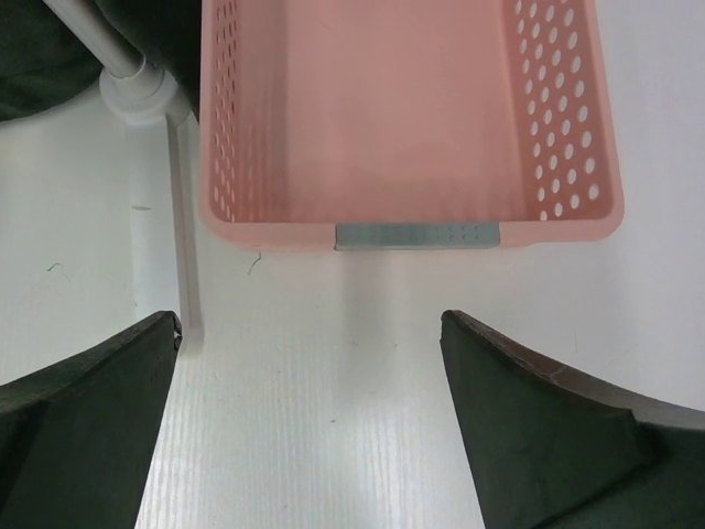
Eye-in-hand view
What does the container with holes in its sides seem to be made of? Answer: Plastic
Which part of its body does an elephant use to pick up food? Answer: An elephant uses its trunk to pick up food.
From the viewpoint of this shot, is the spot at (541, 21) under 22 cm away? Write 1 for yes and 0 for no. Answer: 0
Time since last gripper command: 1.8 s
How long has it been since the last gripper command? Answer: It has been 1.8 seconds since the last gripper command.
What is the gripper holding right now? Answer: Nothing
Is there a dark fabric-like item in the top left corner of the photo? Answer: Yes, there is a dark fabric-like item in the top left corner.
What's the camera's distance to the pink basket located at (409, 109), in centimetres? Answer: Roughly 33.4 cm.
